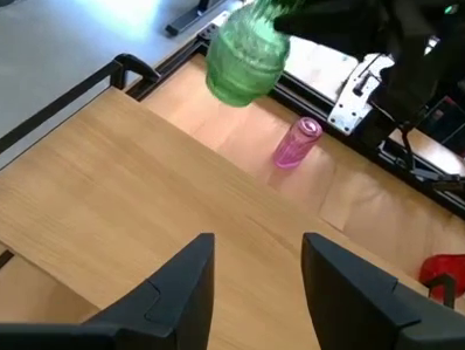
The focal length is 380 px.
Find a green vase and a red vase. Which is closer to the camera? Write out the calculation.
Green vase: at (248, 50), depth ≈ 32.8 cm
Red vase: at (464, 266), depth ≈ 54.6 cm
Compare the depths: 32.8 < 54.6
Answer: green vase
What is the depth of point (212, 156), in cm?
40.0
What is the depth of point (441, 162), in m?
0.770
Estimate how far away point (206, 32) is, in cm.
74.0
